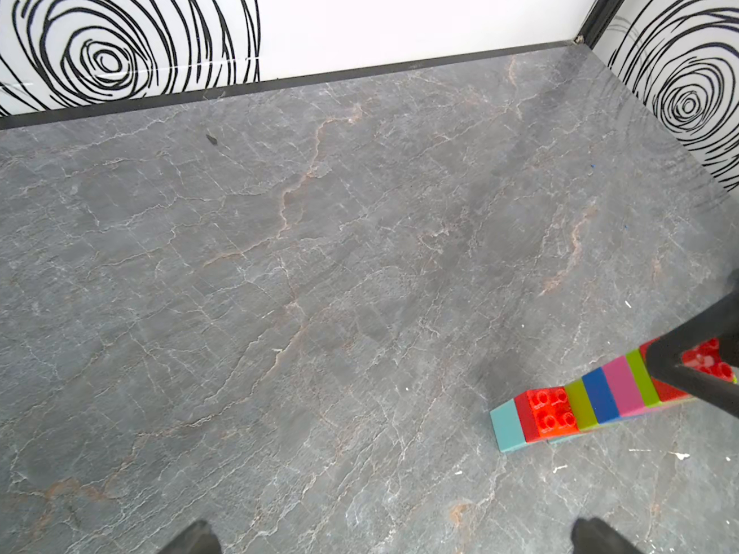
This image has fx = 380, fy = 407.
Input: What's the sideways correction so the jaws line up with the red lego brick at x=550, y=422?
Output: The lateral shift required before the jaws line up with the red lego brick at x=550, y=422 is 0.109 m right.
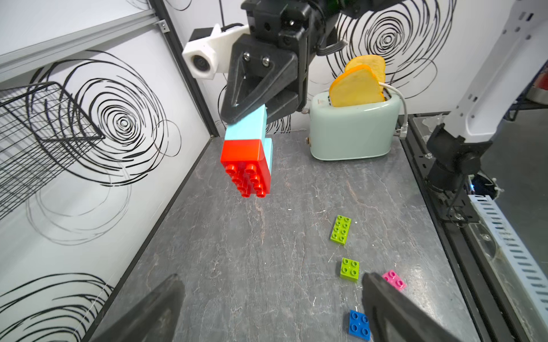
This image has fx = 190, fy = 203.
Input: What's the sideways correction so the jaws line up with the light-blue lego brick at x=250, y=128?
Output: The lateral shift required before the jaws line up with the light-blue lego brick at x=250, y=128 is 0.019 m left.
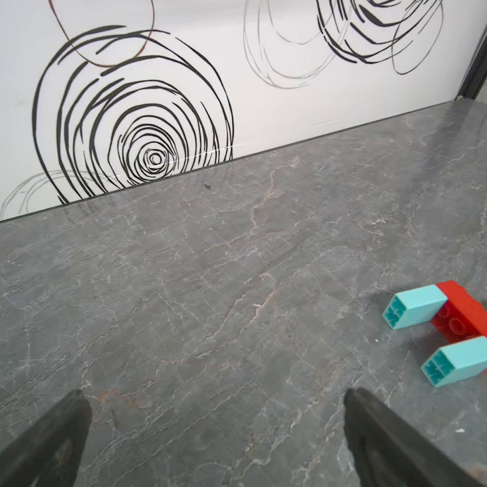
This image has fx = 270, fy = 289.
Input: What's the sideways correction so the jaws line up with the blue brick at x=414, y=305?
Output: The lateral shift required before the jaws line up with the blue brick at x=414, y=305 is 0.166 m right.
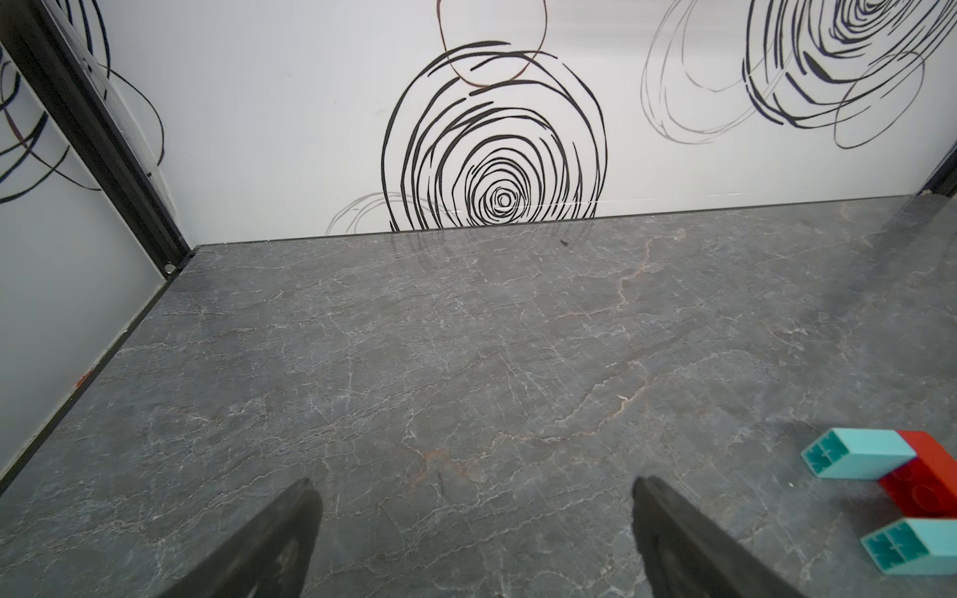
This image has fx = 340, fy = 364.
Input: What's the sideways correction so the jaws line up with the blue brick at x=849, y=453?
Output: The lateral shift required before the jaws line up with the blue brick at x=849, y=453 is 0.225 m right.
